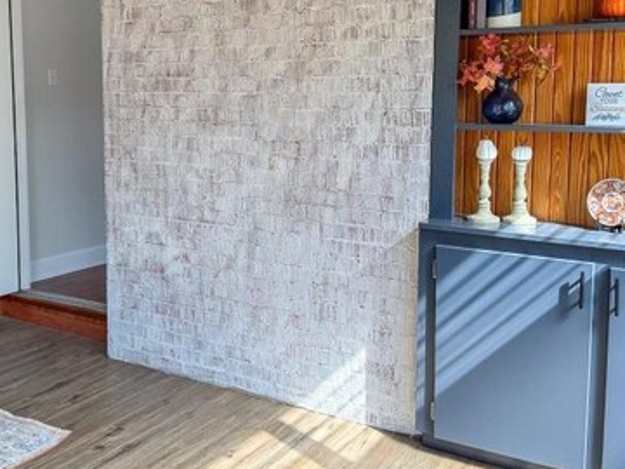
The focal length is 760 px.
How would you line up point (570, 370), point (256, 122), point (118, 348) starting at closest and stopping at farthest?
point (570, 370), point (256, 122), point (118, 348)

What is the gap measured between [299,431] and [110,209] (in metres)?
1.44

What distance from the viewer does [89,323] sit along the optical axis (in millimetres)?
4159

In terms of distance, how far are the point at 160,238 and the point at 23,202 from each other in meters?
1.36

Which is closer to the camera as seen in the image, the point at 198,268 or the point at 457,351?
the point at 457,351

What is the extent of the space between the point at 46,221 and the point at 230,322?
2.20 m

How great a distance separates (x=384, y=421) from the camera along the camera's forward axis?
3139 mm

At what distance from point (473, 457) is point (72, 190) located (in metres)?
3.45

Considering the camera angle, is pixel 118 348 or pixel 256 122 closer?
pixel 256 122

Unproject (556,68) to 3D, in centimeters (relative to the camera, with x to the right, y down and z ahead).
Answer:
(90, -61, 282)

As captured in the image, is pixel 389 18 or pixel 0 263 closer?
pixel 389 18

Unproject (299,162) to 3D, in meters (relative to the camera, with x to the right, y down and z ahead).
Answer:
(-0.06, -0.30, 3.15)

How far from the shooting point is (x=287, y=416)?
3255mm

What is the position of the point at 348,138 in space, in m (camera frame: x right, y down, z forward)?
(0.14, -0.39, 3.02)

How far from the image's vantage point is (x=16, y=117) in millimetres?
4343

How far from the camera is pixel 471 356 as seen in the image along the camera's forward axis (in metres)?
2.82

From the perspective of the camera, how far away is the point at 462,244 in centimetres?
280

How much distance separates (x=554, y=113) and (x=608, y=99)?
20 centimetres

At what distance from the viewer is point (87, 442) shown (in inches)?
117

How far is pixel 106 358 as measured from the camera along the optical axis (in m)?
3.84

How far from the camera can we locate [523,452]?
9.13 ft

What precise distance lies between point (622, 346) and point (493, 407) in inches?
19.8

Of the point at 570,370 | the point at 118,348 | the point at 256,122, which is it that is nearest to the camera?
the point at 570,370
